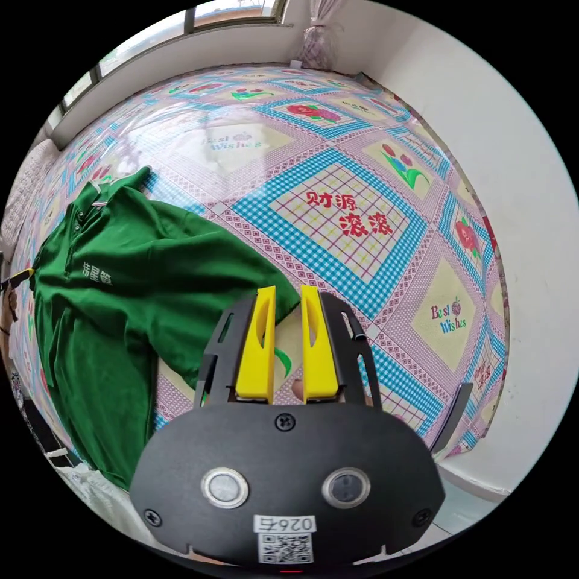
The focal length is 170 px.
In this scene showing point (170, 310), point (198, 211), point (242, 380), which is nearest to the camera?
point (242, 380)

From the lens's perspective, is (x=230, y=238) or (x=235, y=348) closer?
(x=235, y=348)

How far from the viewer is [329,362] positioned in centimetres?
7.0

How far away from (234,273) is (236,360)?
4.46 inches

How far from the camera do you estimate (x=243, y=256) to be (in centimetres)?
16.9

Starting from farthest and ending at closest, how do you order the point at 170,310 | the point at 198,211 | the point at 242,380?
the point at 198,211
the point at 170,310
the point at 242,380

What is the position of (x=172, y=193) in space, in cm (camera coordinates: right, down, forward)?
(-17.8, -14.9, 19.8)

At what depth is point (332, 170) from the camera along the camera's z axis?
0.232 metres

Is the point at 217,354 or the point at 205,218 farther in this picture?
the point at 205,218

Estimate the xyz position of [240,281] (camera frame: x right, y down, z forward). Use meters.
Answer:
(-0.050, -0.010, 0.169)

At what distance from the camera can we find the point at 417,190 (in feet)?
0.844

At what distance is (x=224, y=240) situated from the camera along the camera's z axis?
16.1 centimetres

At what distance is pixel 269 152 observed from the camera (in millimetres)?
226

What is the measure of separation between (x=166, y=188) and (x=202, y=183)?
0.066 meters

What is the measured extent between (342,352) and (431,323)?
0.740ft

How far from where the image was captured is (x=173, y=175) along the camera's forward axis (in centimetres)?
20.4

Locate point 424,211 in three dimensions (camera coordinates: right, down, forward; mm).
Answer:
(261, -155, 246)

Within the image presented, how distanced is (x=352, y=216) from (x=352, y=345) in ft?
0.662

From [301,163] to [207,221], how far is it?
17.8 centimetres

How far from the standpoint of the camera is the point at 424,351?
7.45 inches

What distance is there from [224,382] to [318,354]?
43 millimetres

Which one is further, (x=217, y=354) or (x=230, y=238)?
(x=230, y=238)

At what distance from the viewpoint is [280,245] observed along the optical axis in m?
0.197
